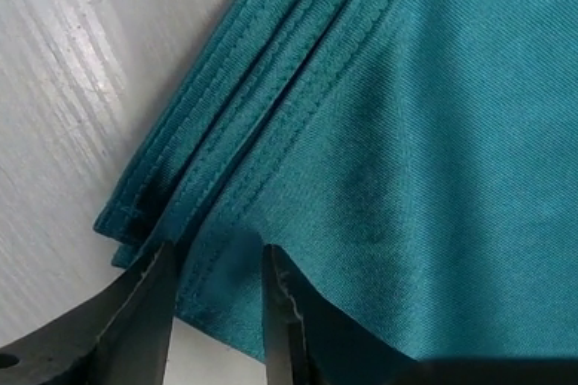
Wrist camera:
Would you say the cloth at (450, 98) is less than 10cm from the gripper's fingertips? yep
